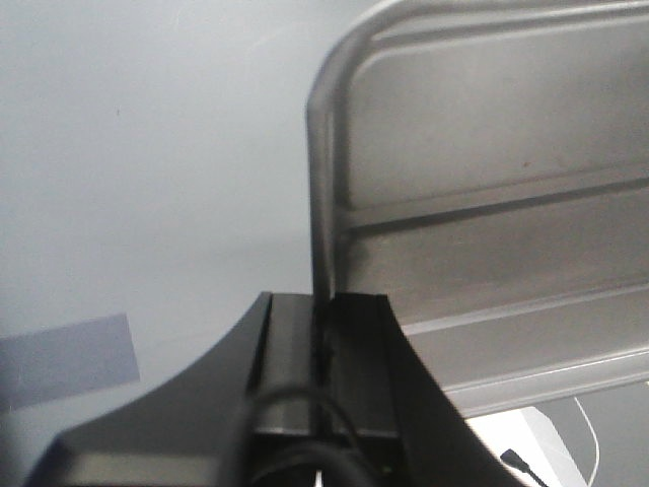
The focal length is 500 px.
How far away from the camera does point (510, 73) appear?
0.139 metres

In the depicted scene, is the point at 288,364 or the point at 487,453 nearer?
the point at 487,453

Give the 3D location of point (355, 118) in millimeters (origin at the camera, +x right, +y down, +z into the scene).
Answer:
(11, -27, 134)

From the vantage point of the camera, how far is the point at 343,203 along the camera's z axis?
147 millimetres

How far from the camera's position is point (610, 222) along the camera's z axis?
0.175m

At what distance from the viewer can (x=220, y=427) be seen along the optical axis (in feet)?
0.206

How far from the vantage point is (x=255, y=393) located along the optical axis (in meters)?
0.077

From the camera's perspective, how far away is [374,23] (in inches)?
9.71

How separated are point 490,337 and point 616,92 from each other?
0.097m

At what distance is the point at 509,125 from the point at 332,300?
80 millimetres

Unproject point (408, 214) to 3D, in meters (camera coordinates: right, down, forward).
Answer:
(0.030, -0.002, 0.157)

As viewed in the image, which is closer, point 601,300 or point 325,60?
point 601,300

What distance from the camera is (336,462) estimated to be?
6.8 cm

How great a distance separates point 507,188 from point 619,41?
0.165 ft

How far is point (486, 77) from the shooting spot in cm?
13.8

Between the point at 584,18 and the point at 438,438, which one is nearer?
the point at 438,438

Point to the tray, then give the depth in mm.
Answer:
[487,203], 165 mm

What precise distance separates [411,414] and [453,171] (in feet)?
0.313
